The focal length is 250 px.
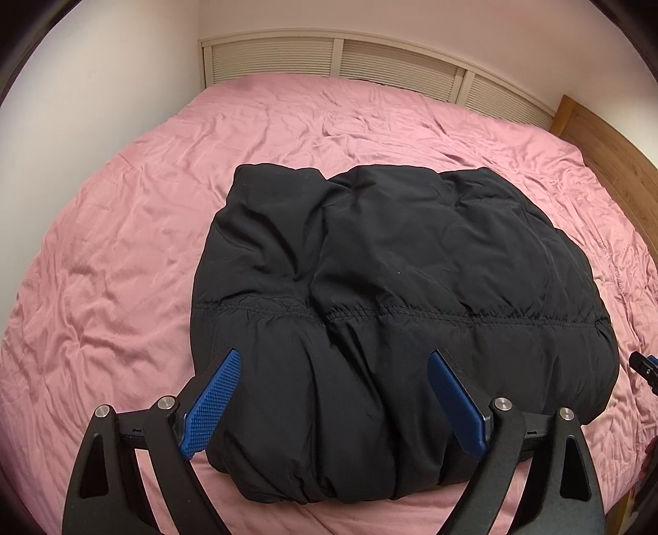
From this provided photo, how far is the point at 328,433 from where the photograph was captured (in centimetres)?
12.3

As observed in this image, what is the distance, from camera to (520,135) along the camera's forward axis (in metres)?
0.758

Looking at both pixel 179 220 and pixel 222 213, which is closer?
pixel 222 213

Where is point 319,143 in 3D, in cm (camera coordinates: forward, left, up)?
(49.3, 3.1, 29.2)

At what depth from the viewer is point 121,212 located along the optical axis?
31.2 cm

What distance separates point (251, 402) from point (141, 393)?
6.93 inches

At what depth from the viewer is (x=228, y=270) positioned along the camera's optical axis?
0.187 m

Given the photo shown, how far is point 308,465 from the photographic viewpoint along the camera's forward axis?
0.116 meters

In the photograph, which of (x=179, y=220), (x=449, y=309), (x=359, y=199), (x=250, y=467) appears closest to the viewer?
(x=250, y=467)

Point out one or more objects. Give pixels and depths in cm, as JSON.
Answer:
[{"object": "folded black jacket", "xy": [403, 295], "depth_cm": 15.1}, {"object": "bed", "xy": [124, 254], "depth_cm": 27.2}]

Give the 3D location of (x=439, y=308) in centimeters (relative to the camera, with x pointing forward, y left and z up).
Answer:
(15.1, -6.8, -1.9)

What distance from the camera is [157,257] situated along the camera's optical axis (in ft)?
0.930

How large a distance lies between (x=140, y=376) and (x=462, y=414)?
0.290 m

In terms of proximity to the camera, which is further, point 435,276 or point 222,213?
point 222,213

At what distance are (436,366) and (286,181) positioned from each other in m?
0.206

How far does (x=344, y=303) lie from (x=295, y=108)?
703mm

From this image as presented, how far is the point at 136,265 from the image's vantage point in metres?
0.269

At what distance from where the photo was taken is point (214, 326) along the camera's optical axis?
0.157 meters
